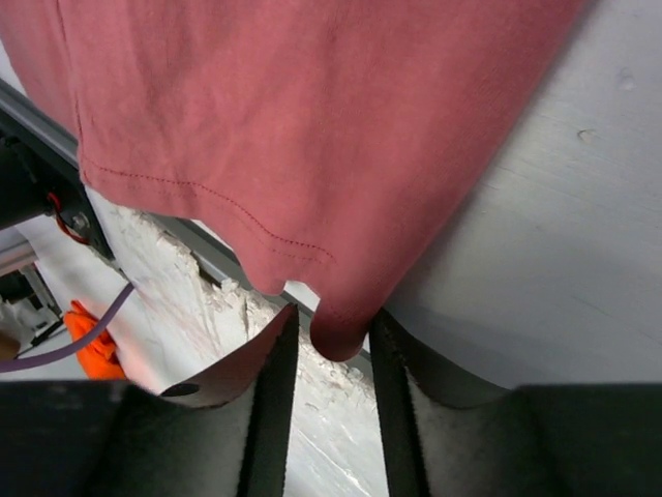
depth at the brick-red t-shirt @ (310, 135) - 4.6 inches
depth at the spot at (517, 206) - 3.7 inches
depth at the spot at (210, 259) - 8.4 inches
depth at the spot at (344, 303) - 5.2 inches
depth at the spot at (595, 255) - 3.4 inches
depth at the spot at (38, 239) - 21.8 inches
